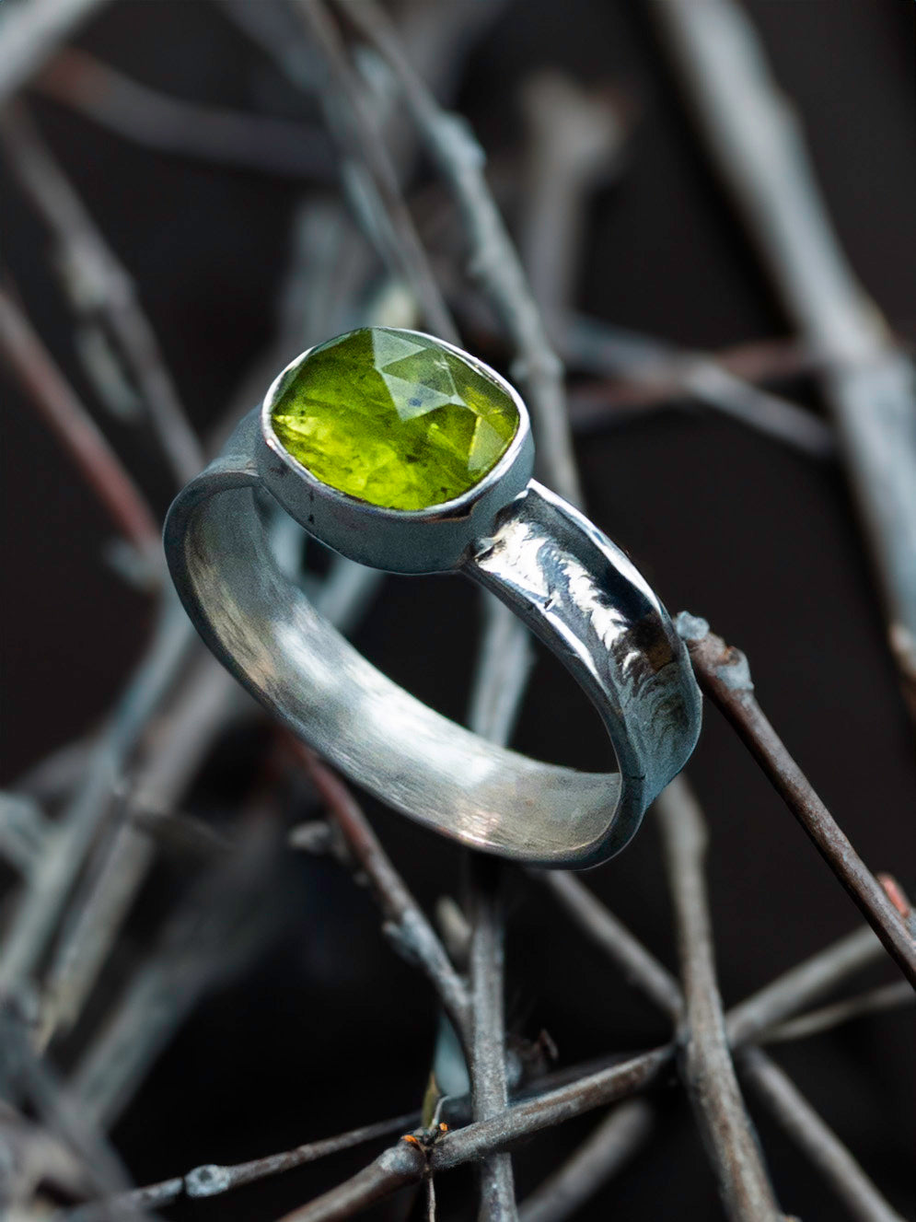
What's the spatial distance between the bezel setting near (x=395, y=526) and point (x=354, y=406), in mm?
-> 5mm.
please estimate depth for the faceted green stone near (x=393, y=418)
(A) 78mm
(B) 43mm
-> A
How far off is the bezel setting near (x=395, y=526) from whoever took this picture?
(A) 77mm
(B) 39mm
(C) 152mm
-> A
